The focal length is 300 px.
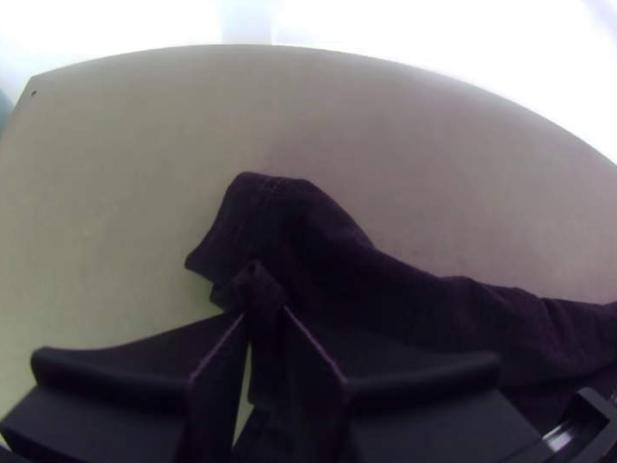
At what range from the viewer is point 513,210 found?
0.573ft

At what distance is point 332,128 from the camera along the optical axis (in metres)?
0.169

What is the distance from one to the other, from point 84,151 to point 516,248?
294 millimetres

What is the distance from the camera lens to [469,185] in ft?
0.568

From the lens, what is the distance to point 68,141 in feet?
0.483

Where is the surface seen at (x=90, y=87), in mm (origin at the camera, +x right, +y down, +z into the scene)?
(-160, -113, 160)

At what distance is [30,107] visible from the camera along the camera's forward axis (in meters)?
0.151

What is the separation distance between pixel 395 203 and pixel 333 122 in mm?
60

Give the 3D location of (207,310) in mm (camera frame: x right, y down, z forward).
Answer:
(-48, 39, 135)

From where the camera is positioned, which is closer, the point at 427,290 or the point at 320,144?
the point at 427,290

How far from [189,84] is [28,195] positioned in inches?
5.39

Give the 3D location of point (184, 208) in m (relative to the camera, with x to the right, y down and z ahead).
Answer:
(-0.064, -0.013, 0.146)

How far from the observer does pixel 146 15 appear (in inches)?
12.26

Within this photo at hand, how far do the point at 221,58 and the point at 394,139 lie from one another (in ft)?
0.423

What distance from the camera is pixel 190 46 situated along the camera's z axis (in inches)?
6.97

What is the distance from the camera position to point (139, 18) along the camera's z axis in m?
0.313

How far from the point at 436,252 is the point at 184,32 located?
1.500 feet

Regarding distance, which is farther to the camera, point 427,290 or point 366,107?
point 366,107

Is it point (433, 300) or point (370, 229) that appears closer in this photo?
point (433, 300)

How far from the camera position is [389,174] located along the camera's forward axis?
166 mm
